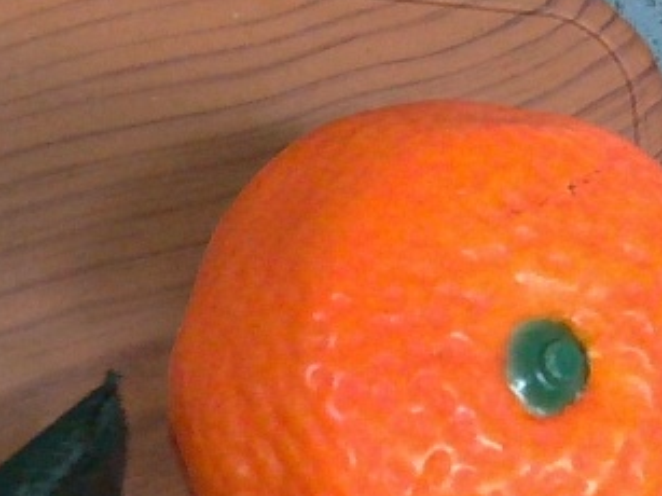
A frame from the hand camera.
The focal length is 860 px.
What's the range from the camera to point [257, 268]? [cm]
8.8 cm
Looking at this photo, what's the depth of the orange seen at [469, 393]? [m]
0.077 m
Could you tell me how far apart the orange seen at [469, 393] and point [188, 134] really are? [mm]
89 mm
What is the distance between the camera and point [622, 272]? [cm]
8.3 cm
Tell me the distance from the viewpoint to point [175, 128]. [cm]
15.1 cm
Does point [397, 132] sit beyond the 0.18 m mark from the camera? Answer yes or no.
no
